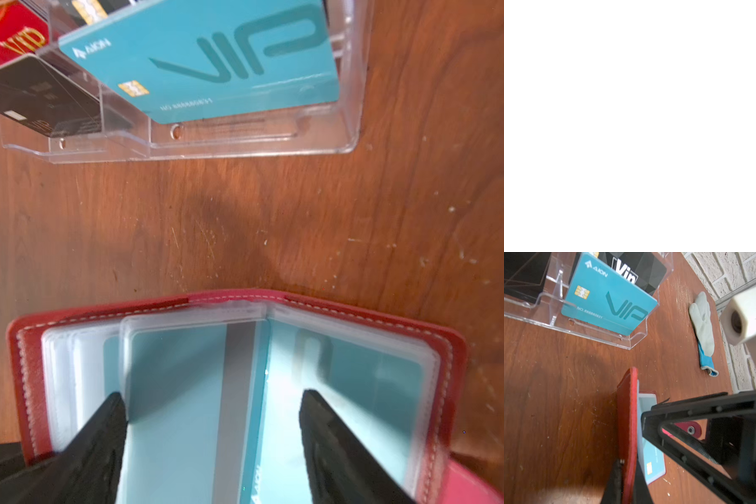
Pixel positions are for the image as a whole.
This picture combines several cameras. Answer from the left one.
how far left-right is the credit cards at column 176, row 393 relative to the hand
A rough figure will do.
1 cm to the left.
